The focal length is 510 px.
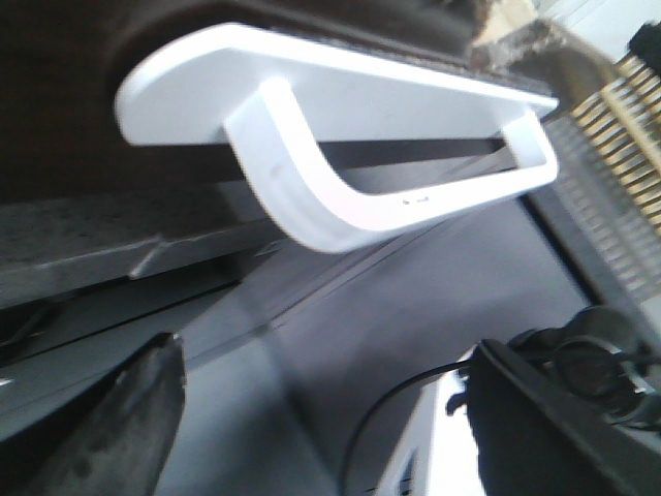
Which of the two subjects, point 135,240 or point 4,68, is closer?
point 4,68

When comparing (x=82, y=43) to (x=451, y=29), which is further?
(x=451, y=29)

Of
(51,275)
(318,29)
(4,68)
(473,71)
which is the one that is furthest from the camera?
(51,275)

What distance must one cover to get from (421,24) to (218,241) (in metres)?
0.196

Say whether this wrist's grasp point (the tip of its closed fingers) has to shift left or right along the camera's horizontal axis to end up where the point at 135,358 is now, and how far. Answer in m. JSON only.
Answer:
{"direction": "left", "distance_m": 0.037}

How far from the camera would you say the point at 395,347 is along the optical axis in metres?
0.981

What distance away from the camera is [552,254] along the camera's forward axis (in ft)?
2.518

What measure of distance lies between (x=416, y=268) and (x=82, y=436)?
0.879 m

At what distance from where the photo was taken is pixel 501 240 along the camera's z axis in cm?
82.2

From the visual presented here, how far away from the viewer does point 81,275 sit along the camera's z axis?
0.773 ft

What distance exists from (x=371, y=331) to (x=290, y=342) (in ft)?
0.839

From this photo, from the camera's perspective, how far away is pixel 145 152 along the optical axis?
0.096m

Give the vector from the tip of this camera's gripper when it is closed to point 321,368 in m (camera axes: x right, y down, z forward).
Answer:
(-0.020, 0.279, 1.014)

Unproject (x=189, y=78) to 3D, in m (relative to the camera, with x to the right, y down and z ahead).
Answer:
(-0.020, -0.021, 0.074)

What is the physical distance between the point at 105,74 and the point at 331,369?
3.582ft

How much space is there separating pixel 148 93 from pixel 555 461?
0.273 ft

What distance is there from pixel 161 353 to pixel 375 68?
7.0 cm

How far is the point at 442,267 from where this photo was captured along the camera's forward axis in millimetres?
893

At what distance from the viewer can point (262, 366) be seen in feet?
4.144

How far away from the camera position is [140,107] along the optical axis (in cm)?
7.6

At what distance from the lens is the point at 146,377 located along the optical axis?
0.297ft

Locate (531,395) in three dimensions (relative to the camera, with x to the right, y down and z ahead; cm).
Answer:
(3.5, 2.9, 8.9)

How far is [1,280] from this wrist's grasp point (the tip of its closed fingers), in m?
0.156

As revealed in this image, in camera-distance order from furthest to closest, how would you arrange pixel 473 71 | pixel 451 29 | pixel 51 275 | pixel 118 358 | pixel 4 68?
pixel 118 358
pixel 51 275
pixel 473 71
pixel 451 29
pixel 4 68

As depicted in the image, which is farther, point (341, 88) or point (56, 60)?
point (341, 88)

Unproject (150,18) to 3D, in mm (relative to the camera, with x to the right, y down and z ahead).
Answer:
(-23, -27, 67)

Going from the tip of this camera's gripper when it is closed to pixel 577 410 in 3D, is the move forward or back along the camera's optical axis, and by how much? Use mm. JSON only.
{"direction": "back", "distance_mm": 33}
